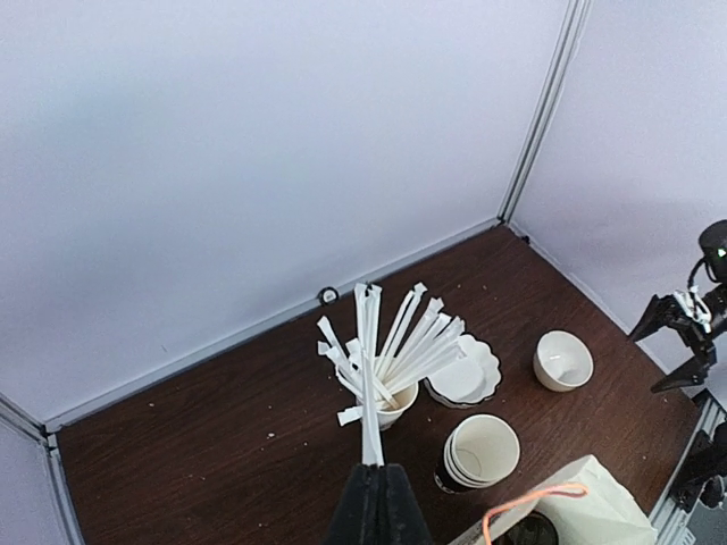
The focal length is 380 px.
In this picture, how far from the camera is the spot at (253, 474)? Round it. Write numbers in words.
Fifty centimetres

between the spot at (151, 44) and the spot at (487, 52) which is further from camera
The spot at (487, 52)

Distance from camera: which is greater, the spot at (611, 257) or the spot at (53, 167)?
The spot at (611, 257)

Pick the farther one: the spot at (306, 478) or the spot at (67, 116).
The spot at (306, 478)

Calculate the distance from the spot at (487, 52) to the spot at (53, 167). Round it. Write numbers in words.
Sixty-seven centimetres

